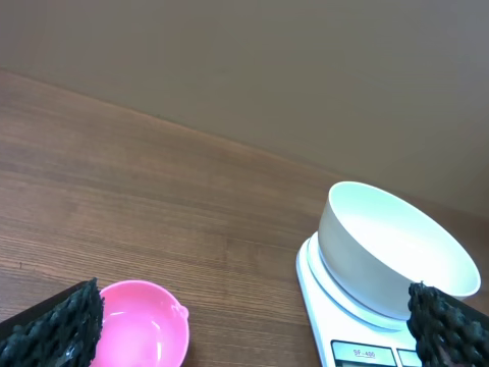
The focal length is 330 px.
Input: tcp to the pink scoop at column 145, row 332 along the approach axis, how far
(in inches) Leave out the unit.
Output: 3.8
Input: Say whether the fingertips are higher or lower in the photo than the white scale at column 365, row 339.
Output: higher
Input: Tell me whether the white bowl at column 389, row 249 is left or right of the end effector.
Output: right
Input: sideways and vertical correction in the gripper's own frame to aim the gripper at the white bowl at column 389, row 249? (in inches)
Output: 6.1 to the right, 7.0 down
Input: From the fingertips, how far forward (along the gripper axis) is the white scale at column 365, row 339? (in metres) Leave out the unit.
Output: 0.140
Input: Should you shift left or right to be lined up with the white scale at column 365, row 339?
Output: right
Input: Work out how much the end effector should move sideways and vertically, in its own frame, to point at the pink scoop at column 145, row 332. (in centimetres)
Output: 8.5 to the left, 12.9 down
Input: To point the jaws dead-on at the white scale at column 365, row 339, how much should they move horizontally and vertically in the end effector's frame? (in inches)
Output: 3.7 to the right, 7.6 down
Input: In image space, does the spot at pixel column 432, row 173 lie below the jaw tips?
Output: no
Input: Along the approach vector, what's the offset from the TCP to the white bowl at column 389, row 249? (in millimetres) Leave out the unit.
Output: 260
